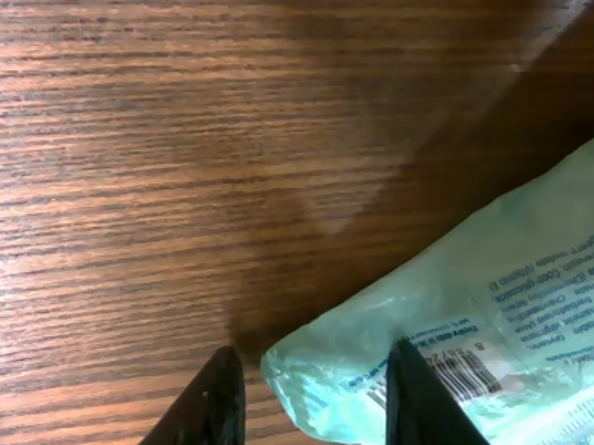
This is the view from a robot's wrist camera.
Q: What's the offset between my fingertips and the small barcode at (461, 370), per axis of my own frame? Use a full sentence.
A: The hand-frame displacement from the fingertips to the small barcode at (461, 370) is 1.1 inches right, 0.1 inches up and 0.1 inches back.
